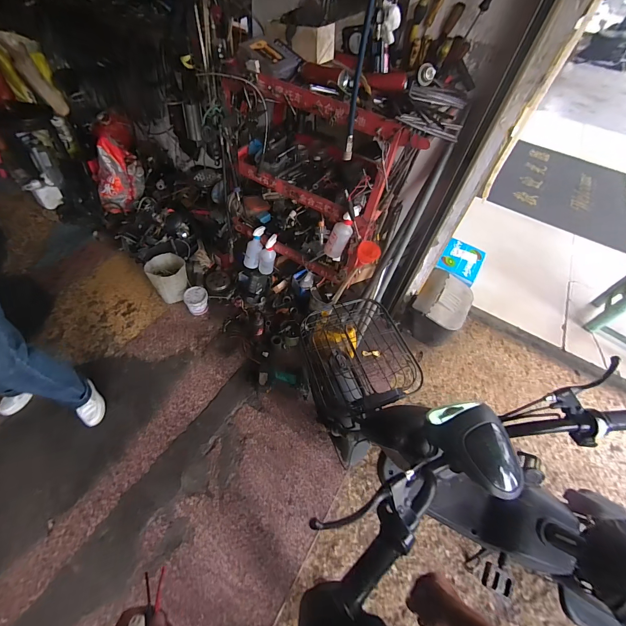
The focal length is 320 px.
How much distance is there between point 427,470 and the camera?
56.9 cm

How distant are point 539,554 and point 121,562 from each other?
1.26m

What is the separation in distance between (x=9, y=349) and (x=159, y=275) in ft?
2.41

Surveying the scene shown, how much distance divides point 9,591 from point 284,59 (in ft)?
5.99

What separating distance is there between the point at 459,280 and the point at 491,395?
1.870ft

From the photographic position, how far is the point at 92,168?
1.85 metres

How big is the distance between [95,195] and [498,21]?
85.09 inches

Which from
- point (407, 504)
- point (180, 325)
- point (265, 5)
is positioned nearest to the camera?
point (407, 504)

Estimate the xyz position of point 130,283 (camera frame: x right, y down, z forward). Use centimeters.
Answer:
(-98.4, -16.5, 165.4)

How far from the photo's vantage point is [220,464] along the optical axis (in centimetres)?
125.5

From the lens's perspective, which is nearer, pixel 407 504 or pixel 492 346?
pixel 407 504

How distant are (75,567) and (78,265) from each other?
1398 millimetres

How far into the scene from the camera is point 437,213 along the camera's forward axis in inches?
47.86

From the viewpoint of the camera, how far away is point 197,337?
1545mm

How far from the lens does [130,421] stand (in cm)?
128.1

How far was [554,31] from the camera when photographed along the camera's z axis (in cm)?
82.7

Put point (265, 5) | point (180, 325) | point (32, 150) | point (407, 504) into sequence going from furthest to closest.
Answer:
point (32, 150) > point (180, 325) > point (265, 5) > point (407, 504)

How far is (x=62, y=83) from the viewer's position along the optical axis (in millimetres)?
1834

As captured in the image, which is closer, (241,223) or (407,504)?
(407,504)

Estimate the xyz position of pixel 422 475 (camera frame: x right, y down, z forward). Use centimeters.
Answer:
(18.1, 26.7, 56.6)

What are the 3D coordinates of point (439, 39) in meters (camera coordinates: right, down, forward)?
(0.380, -0.830, 0.929)

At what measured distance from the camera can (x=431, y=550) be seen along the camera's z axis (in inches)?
47.28
